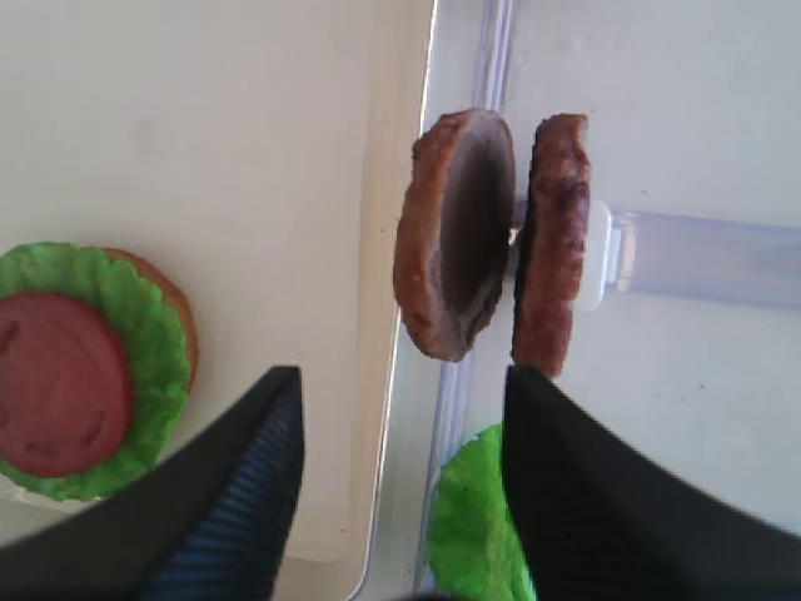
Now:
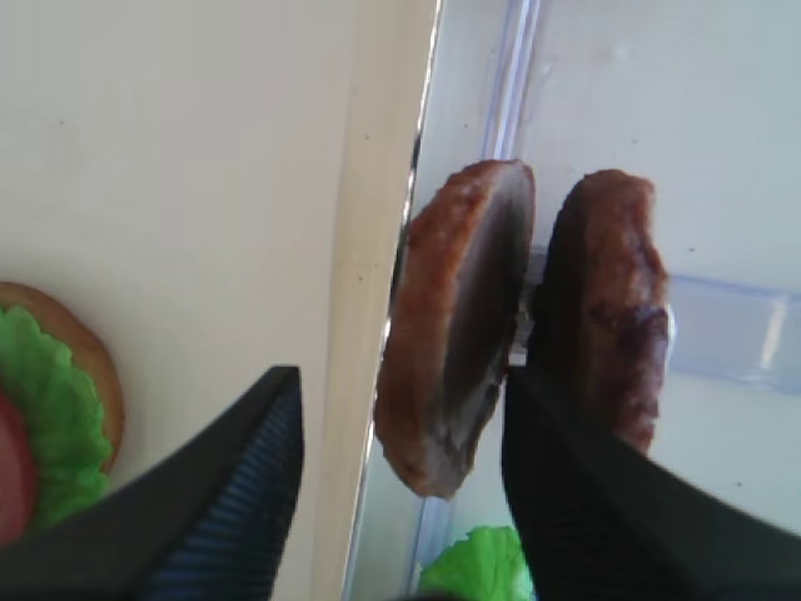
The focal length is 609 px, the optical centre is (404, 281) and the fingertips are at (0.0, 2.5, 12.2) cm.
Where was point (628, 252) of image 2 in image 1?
[562, 149]
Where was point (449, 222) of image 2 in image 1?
[440, 138]
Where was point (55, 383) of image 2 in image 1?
[149, 317]
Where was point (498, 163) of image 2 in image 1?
[477, 109]
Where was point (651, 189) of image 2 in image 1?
[585, 119]
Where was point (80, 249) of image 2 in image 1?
[166, 219]
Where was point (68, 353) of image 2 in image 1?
[159, 293]
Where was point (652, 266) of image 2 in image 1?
[579, 157]
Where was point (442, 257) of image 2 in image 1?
[435, 159]
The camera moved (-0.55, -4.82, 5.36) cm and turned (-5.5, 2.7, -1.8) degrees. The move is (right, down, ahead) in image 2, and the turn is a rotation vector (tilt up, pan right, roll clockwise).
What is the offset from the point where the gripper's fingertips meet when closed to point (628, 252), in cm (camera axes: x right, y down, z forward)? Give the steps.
Same point in image 1: (562, 149)
Lens distortion: small
Corrected for the turn = (562, 149) rotated by (5.5, -2.7, 1.8) degrees = (540, 93)
Parallax in y = 93 - 252 = -159 px
Pixels from centre = 93 - 281 = -188 px
Depth = (focal length * move down - pixels from centre * move ahead) / parallax = (609 * (-4.82) - (-188) * 5.36) / (-159) = (-2935.38 - (-1007.68)) / (-159) = -1927.7 / (-159) = 12.1 cm
Right of the camera = (x - centre x) * depth / focal length = (628 - 404) * 12.1 / 609 = 4.5 cm
Down from the camera = (y - centre y) * depth / focal length = (252 - 281) * 12.1 / 609 = -0.6 cm
Offset = (right, down, depth) - fingertips = (4.5, -0.6, 12.1) - (0.0, 2.5, 12.2) = (4.5, -3.1, -0.1) cm
Between the fingers? no
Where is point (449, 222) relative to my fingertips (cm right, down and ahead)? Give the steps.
Same point in image 1: (440, 138)
Lens distortion: small
Corrected for the turn = (440, 138) rotated by (5.5, -2.7, 1.8) degrees = (417, 76)
Parallax in y = 76 - 222 = -146 px
Pixels from centre = 76 - 281 = -205 px
Depth = (focal length * move down - pixels from centre * move ahead) / parallax = (609 * (-4.82) - (-205) * 5.36) / (-146) = (-2935.38 - (-1098.8)) / (-146) = -1836.58 / (-146) = 12.6 cm
Right of the camera = (x - centre x) * depth / focal length = (449 - 404) * 12.6 / 609 = 0.9 cm
Down from the camera = (y - centre y) * depth / focal length = (222 - 281) * 12.6 / 609 = -1.2 cm
Offset = (right, down, depth) - fingertips = (0.9, -1.2, 12.6) - (0.0, 2.5, 12.2) = (0.9, -3.7, 0.4) cm
Between the fingers? no
